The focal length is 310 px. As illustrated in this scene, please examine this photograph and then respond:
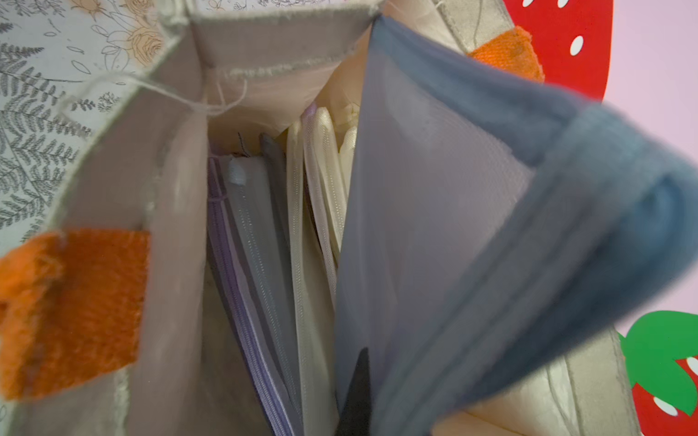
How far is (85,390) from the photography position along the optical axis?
0.082 metres

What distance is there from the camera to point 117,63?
10.42 inches

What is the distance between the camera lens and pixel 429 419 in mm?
66

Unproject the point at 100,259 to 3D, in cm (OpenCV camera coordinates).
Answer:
(-5.7, 0.9, 7.9)

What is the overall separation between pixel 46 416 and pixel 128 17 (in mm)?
306

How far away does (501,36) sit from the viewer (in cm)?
15.8

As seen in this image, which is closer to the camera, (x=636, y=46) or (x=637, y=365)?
(x=636, y=46)

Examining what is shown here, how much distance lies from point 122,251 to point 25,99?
0.787 ft

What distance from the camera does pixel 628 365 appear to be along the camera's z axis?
0.261 meters

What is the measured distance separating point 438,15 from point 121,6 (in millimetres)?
274

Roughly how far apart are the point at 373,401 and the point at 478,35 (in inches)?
6.83

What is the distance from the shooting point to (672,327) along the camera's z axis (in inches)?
9.14

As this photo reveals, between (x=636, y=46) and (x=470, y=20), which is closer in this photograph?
(x=470, y=20)

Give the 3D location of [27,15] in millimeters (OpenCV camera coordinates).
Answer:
(-230, -137, 237)

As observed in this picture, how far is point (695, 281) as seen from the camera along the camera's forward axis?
0.710ft

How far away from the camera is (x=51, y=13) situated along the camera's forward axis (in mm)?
245

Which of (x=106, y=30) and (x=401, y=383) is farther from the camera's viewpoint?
(x=106, y=30)
